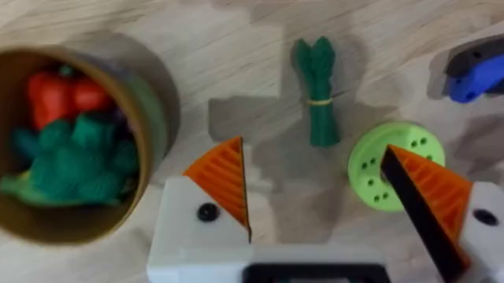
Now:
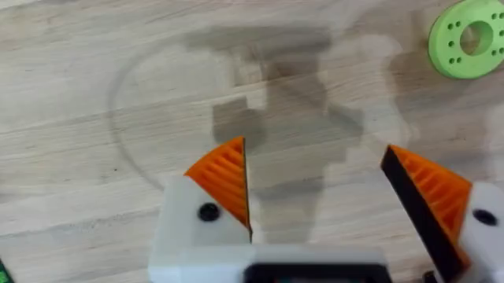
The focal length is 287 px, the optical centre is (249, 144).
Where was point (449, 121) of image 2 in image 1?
[387, 233]
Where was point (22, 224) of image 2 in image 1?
out of view
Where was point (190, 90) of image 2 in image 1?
[92, 263]
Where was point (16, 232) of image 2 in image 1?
out of view
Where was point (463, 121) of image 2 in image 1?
[403, 229]
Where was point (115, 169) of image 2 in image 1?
out of view
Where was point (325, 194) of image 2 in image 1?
out of view
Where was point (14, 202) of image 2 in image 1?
out of view
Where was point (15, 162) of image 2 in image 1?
out of view
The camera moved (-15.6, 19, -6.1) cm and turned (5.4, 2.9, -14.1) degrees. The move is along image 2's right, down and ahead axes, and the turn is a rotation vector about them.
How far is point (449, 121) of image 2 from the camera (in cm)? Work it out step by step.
Match in image 1: (387, 233)
Lens distortion: small
Without the rotation = (387, 233) rotated by (-5.4, -2.9, 14.1) degrees = (345, 291)
Parallax in y = 291 - 121 = 170 px
Pixels from centre = 291 - 144 = 147 px
Depth = (focal length * move down - pixels from centre * move ahead) / parallax = (287 * 19 - 147 * (-6.1)) / 170 = (5453 - (-896.7)) / 170 = 6349.7 / 170 = 37.4 cm
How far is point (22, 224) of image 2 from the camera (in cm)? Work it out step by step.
Match in image 1: out of view, so can't triangulate
Depth ~ 40.9 cm
